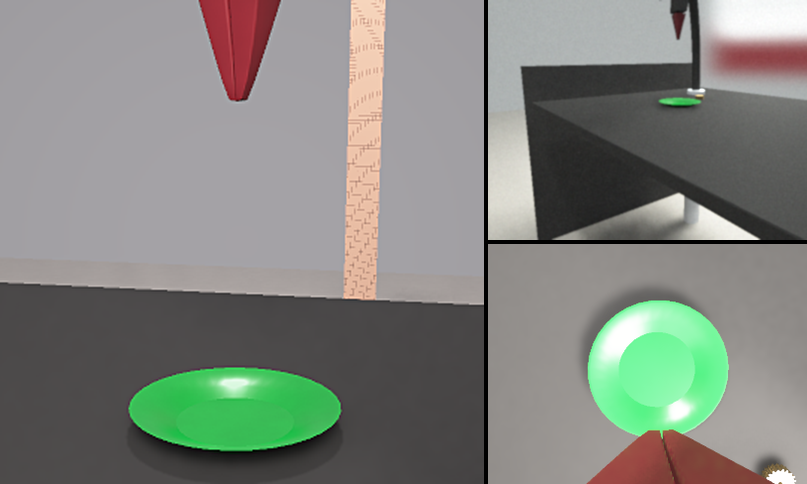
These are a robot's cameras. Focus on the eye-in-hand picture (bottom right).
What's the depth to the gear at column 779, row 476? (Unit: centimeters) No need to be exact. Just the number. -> 41
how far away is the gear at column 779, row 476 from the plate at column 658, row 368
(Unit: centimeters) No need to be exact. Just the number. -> 20
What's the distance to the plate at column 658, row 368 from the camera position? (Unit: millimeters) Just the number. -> 396
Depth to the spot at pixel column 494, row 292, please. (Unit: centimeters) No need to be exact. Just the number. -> 38
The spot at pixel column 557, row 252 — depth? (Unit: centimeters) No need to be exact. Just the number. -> 37
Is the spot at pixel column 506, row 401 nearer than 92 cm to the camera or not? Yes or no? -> Yes
